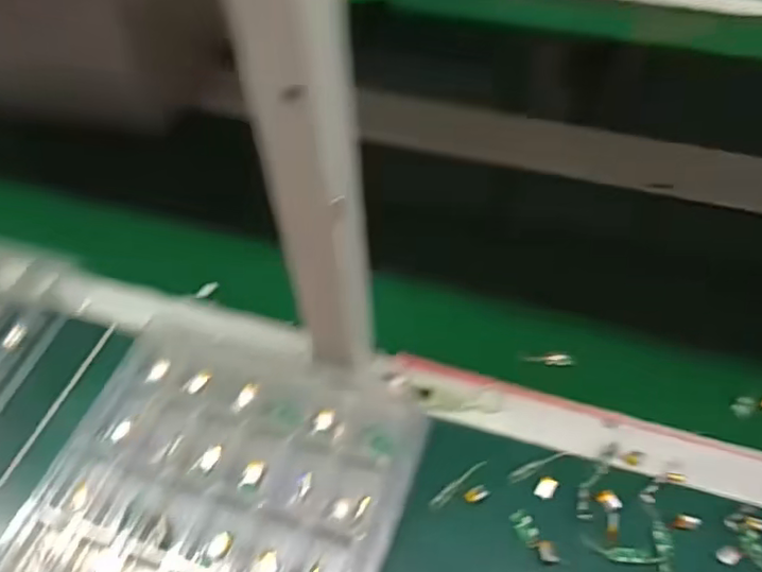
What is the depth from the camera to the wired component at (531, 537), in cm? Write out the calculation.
Edges: (514, 512), (556, 564)
Physical size parallel to the image plane ≈ 5.0 cm
Apparent size = √((556 − 514)² + (564 − 512)²) = 67 px
Focal length ≈ 640 px
Distance = focal length × physical size ÷ apparent size = 640 × 5.0 ÷ 67 = 47.8 cm
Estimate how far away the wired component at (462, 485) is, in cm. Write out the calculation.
Edges: (428, 504), (485, 489)
Physical size parallel to the image plane ≈ 4.6 cm
Apparent size = √((485 − 428)² + (504 − 489)²) = 59 px
Distance = focal length × physical size ÷ apparent size = 640 × 4.6 ÷ 59 = 49.9 cm
